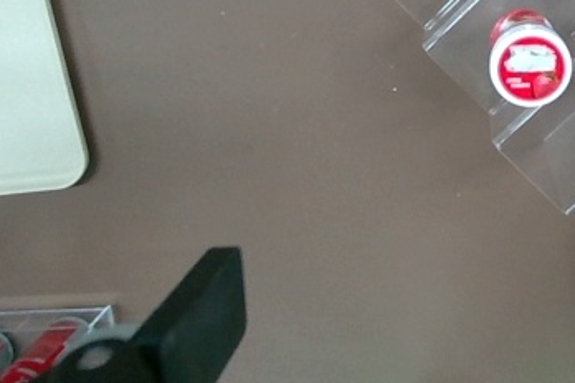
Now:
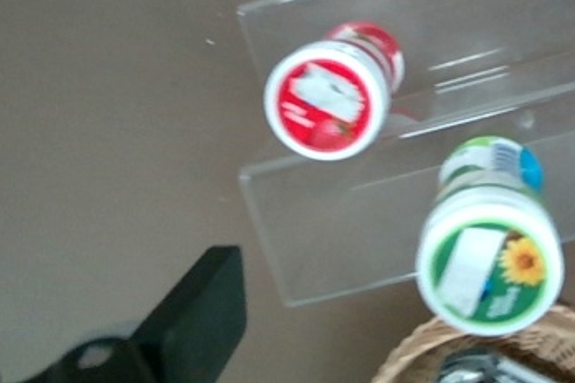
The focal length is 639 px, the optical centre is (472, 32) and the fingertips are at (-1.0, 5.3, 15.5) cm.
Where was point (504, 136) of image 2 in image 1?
out of view
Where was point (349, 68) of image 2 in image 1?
[535, 37]
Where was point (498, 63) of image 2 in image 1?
out of view
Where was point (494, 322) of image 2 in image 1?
out of view
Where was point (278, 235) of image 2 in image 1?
[536, 172]
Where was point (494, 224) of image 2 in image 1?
out of view
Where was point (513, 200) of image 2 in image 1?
out of view
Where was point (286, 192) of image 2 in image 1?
[528, 141]
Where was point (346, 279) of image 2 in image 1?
out of view
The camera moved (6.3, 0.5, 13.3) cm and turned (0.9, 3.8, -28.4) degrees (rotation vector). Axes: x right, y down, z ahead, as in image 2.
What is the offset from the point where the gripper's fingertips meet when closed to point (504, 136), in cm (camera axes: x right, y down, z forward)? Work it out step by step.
Match in image 1: out of view, so can't triangulate
Depth ≈ 31.9 cm
Right of the camera = (x − centre x) × depth ÷ focal length = (504 − 472) × 31.9 ÷ 639 = 1.6 cm
Down from the camera = (y − centre y) × depth ÷ focal length = (136 − 32) × 31.9 ÷ 639 = 5.2 cm
From the fingertips = (right, down, depth) − fingertips = (1.6, 5.2, 31.9) − (-1.0, 5.3, 15.5) = (2.6, -0.1, 16.4) cm
Between the fingers? no
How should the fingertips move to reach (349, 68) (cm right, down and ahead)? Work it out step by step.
Match in image 1: (535, 37)
Lens distortion: small
Without the rotation = (535, 37) rotated by (-0.9, -3.8, 28.4) degrees = (482, 66)
Parallax in x = 482 − 349 = 133 px
Pixels from centre = 482 − 472 = 10 px
Depth = (focal length × move right − pixels from centre × move ahead) ÷ parallax = (639 × 6.3 − 10 × 13.3) ÷ 133 = (4025.7 − 133) ÷ 133 = 3892.7 ÷ 133 = 29.3 cm
Right of the camera = (x − centre x) × depth ÷ focal length = (349 − 472) × 29.3 ÷ 639 = -5.6 cm
Down from the camera = (y − centre y) × depth ÷ focal length = (68 − 32) × 29.3 ÷ 639 = 1.7 cm
From the fingertips = (right, down, depth) − fingertips = (-5.6, 1.7, 29.3) − (-1.0, 5.3, 15.5) = (-4.6, -3.6, 13.8) cm
Between the fingers? no
